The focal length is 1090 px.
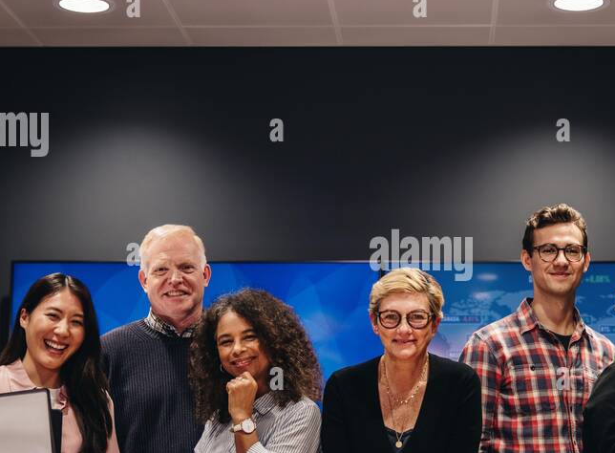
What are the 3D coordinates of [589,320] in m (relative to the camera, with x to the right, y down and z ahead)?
(1.25, 0.41, 4.70)

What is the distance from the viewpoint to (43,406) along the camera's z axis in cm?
296

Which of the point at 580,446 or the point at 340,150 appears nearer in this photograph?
the point at 580,446

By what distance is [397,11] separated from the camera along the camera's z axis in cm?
471

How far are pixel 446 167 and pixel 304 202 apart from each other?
681 millimetres

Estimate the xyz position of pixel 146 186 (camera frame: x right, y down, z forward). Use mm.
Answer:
(-745, -181, 5208)

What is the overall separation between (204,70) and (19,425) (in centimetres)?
264

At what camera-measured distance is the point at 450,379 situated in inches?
110

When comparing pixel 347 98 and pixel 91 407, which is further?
pixel 347 98

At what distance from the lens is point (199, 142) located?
17.1ft

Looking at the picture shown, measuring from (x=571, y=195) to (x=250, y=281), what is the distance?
5.02 feet

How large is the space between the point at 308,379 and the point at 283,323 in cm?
17

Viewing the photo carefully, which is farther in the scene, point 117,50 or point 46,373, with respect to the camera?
point 117,50

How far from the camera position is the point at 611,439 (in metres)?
2.49

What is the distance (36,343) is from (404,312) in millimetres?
1057

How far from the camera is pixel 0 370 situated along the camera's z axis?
3073 millimetres

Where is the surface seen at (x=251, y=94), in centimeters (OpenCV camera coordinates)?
(-26, -62, 521)

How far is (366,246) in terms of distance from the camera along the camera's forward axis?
501 cm

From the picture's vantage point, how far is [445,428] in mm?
2721

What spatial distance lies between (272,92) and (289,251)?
2.51ft

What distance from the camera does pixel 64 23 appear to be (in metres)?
4.99
